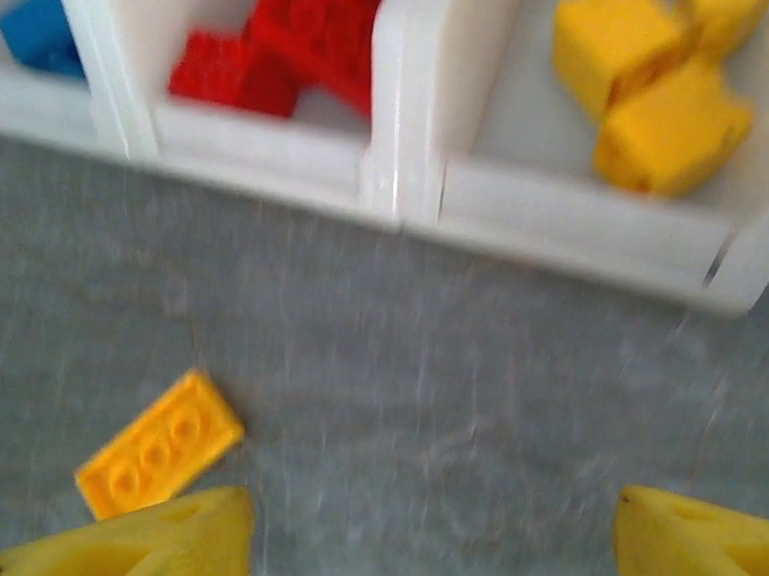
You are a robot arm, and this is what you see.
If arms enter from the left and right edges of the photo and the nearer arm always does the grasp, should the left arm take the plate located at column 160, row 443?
yes
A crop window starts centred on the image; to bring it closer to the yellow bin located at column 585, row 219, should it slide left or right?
right
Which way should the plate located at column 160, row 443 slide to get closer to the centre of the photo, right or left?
right
